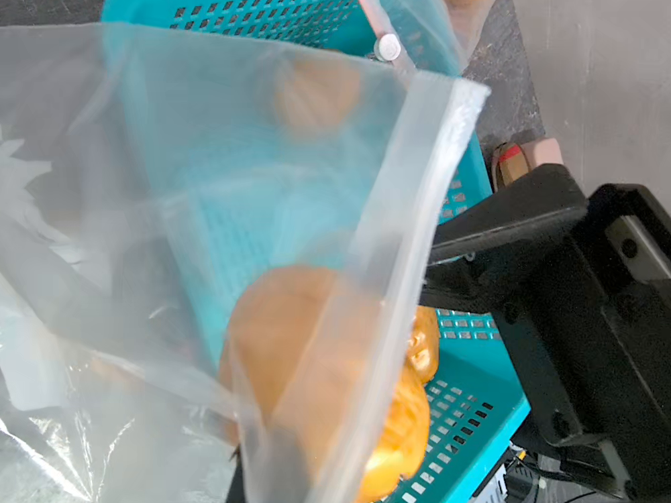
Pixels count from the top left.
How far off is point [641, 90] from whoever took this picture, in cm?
Approx. 64.8 cm.
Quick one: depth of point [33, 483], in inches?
Approx. 9.8 in.
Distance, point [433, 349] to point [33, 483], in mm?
Approx. 299 mm.
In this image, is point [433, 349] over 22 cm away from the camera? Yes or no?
Yes.
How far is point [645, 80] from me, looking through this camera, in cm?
Approx. 64.0 cm.
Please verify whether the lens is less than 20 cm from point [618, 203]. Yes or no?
Yes.
